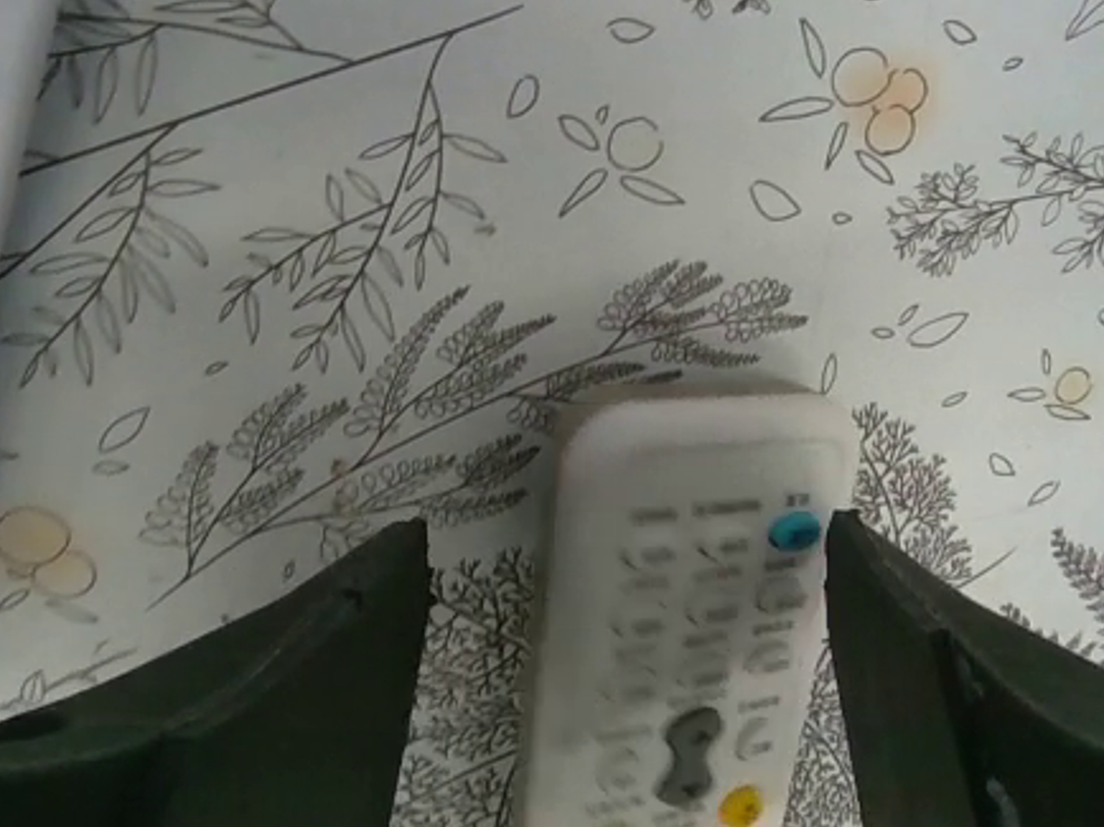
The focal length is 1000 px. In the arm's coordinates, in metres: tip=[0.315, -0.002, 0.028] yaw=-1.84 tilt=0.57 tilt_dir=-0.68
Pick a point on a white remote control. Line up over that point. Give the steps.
White remote control: pixel (677, 632)
Where the gripper would land: (627, 544)
Gap right in the picture ≈ 0.006 m
Gap up in the picture ≈ -0.015 m
Picture right, in the arm's axes = (cos(yaw), sin(yaw)) = (cos(-1.84), sin(-1.84)) = (-0.266, -0.964)
Picture up, in the arm's axes = (-sin(yaw), cos(yaw)) = (0.964, -0.266)
Move = gap right · picture right + gap up · picture up = 0.006 · (-0.266, -0.964) + (-0.015) · (0.964, -0.266) = (-0.016, -0.002) m
New position = tip + move = (0.315, -0.002) + (-0.016, -0.002) = (0.299, -0.004) m
Length of the move = √((-0.016)² + (-0.002)²) = 0.016 m
Lined up already (within 0.02 m)? 0.016 < 0.02, so yes
